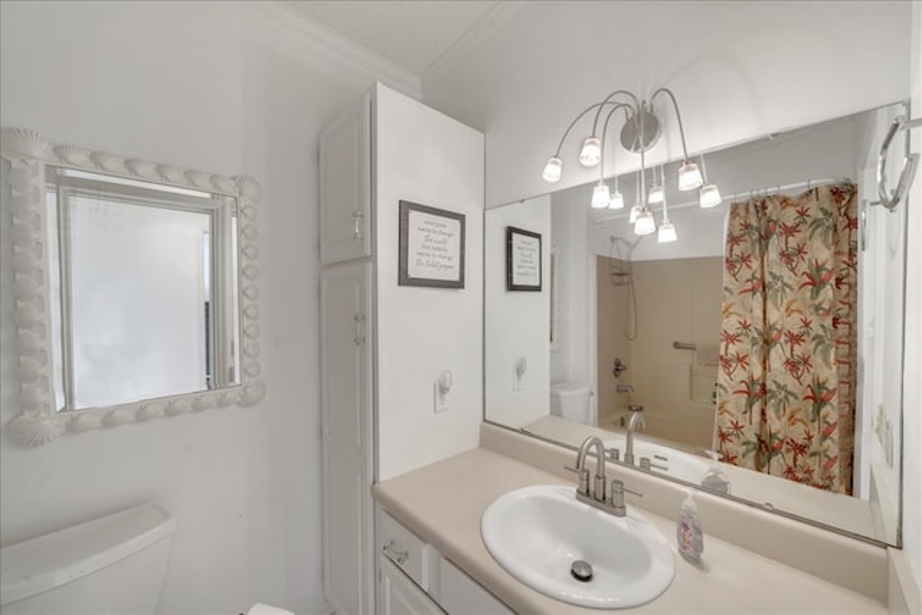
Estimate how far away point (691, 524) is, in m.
0.851
